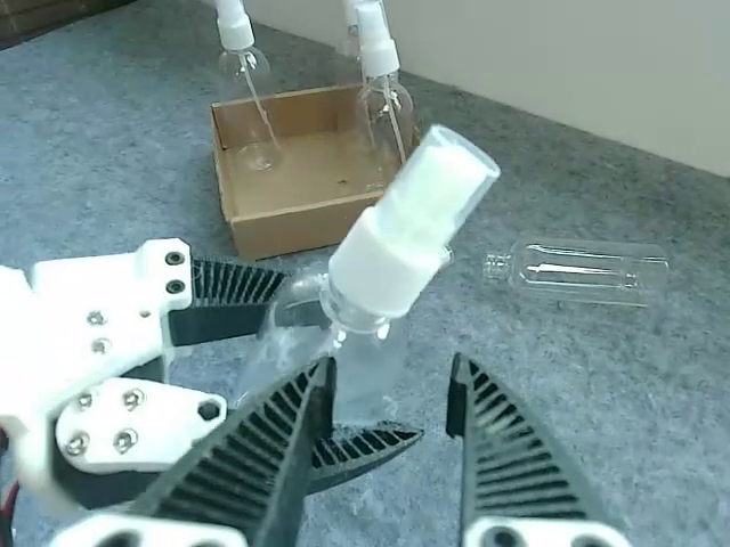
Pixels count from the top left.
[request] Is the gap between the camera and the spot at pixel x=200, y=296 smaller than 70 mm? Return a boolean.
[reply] false
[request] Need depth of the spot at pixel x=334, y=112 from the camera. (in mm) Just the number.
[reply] 455
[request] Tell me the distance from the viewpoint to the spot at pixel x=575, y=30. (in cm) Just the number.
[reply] 42
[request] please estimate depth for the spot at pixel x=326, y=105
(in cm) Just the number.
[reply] 45
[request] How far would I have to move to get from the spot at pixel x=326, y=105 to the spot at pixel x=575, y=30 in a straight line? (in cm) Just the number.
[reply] 21
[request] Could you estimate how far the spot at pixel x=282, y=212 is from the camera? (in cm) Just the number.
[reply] 33
